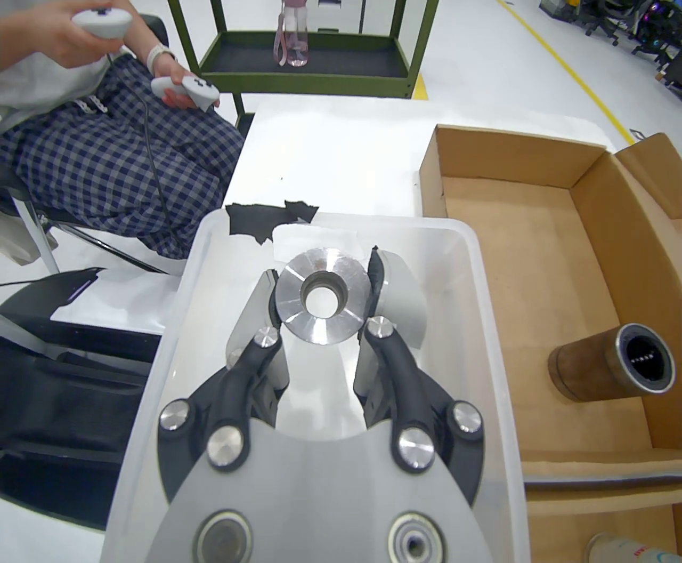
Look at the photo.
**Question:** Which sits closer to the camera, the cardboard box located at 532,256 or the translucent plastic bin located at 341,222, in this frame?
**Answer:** The translucent plastic bin.

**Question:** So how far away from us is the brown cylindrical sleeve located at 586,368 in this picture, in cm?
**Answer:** 18.1 cm.

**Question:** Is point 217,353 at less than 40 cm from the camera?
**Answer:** Yep.

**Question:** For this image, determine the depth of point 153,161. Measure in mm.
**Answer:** 437 mm.

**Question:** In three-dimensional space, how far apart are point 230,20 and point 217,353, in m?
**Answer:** 2.971 m.

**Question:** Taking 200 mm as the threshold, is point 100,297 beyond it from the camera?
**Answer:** Yep.

